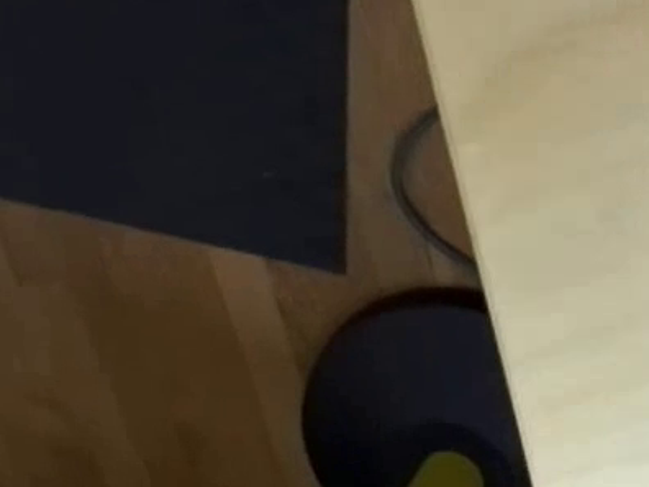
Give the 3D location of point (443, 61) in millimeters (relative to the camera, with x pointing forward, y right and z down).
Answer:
(227, 22, -34)

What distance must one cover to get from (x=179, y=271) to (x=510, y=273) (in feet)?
3.44

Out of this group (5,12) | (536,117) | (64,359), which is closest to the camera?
(536,117)

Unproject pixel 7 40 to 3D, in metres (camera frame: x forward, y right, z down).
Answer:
(1.222, -0.281, -0.184)

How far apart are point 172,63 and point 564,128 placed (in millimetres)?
964

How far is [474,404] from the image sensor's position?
1.15 meters

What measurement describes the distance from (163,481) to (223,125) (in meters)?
0.47

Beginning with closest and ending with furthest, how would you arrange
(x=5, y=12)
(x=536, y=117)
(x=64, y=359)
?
(x=536, y=117)
(x=5, y=12)
(x=64, y=359)

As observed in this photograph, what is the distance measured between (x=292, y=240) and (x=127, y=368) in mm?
279

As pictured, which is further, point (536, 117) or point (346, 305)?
point (346, 305)

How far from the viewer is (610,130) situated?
0.22 m

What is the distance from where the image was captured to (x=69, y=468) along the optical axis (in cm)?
147.7

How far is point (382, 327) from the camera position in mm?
1153

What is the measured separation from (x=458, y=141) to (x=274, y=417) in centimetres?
110.7

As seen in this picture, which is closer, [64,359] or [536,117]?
[536,117]

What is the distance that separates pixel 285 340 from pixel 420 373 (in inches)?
6.56

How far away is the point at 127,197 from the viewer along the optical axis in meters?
1.25

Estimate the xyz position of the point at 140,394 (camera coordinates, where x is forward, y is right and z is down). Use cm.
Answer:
(137.5, -19.3, 16.6)

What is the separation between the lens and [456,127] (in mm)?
231

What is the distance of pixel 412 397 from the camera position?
117.2cm

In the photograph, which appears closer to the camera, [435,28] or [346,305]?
[435,28]

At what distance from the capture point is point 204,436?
137.3 cm

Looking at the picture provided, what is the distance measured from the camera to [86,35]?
1.19 metres
